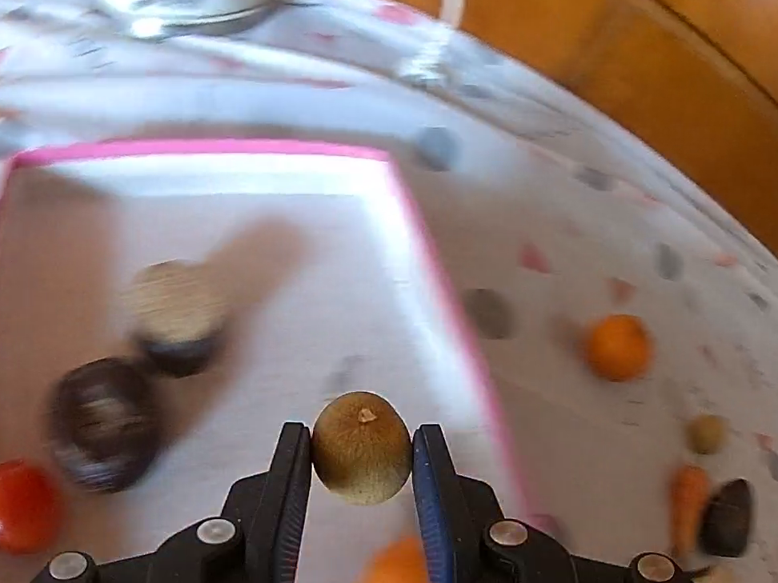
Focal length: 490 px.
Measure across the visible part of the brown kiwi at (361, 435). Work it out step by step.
Physical span ≈ 2.8 cm
Edges: (361, 391), (361, 505)
Apparent span = 505 − 391 = 114 px
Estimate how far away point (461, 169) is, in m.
0.304
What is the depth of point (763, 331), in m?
0.355
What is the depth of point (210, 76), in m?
0.264
